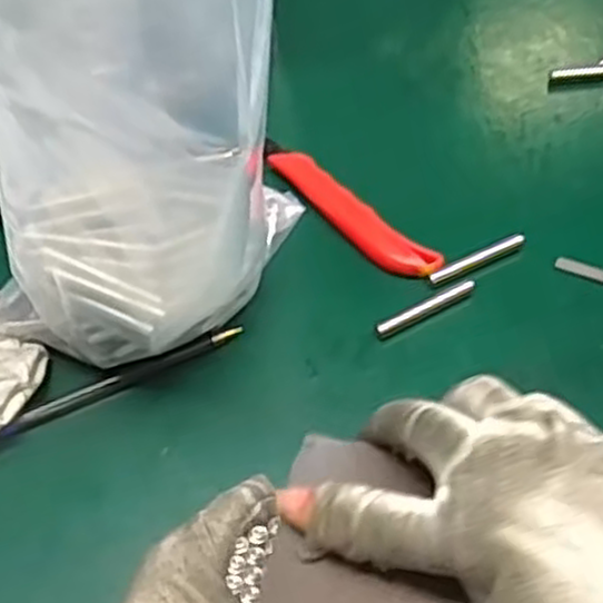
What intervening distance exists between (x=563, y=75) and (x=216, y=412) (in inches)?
12.58

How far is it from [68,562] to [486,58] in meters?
0.41

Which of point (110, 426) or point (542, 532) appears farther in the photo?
point (110, 426)

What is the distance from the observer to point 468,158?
538mm

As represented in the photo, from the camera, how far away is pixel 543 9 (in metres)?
0.62

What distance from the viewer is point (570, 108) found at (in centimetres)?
54.5

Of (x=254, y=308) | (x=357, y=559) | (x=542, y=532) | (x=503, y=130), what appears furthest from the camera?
(x=503, y=130)

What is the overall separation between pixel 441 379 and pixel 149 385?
0.479ft

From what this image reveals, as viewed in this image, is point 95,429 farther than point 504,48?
No

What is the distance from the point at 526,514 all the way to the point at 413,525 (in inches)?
1.35

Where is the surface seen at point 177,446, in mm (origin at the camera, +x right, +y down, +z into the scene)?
(-59, 71, 405)

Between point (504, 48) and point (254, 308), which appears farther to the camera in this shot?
point (504, 48)

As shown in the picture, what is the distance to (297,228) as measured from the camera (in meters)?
0.49

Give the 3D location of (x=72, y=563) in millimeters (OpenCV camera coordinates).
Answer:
(-104, 119, 377)

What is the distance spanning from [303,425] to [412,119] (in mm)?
248

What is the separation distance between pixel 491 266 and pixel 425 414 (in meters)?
0.21

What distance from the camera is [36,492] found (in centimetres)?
40.0

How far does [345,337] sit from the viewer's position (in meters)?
0.44

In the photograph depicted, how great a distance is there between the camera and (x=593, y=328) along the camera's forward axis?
426 mm

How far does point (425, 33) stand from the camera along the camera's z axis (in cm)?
60.8

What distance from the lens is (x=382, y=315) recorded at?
1.458ft

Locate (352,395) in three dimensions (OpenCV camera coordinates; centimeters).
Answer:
(2.5, 4.7, 41.5)

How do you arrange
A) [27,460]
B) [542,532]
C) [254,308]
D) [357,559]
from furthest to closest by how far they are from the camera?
[254,308]
[27,460]
[357,559]
[542,532]
